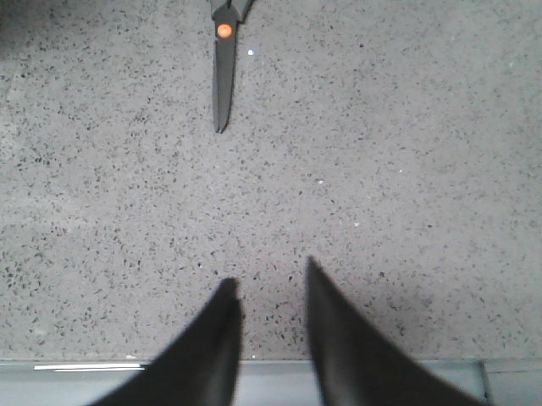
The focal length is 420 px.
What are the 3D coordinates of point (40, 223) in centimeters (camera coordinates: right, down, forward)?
(-12.7, 1.7, 23.3)

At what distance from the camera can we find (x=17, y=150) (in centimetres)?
25.1

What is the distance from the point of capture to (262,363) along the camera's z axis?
213 millimetres

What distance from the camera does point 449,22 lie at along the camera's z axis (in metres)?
0.329

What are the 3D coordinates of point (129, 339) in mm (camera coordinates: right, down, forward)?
(-70, 74, 213)

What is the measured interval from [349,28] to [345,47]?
20 mm

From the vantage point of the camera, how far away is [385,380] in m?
0.067

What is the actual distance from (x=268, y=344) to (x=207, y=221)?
0.076m

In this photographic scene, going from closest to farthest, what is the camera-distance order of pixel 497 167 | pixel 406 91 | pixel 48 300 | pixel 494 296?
pixel 48 300 → pixel 494 296 → pixel 497 167 → pixel 406 91

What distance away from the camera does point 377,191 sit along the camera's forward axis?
0.260m

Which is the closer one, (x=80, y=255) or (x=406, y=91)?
(x=80, y=255)

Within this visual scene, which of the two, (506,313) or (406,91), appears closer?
(506,313)

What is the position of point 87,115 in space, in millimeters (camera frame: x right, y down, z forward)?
(-114, -49, 265)

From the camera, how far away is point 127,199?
0.244 metres

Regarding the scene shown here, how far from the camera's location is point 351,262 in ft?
0.787

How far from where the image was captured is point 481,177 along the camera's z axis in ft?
0.890

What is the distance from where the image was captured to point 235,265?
0.233 meters

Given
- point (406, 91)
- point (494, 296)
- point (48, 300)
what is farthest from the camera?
point (406, 91)

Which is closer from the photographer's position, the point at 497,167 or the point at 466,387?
the point at 466,387

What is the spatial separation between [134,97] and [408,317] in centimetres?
21.4

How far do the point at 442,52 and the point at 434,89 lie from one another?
1.47 inches

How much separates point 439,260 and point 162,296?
159 millimetres

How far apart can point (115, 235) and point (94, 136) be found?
0.221ft
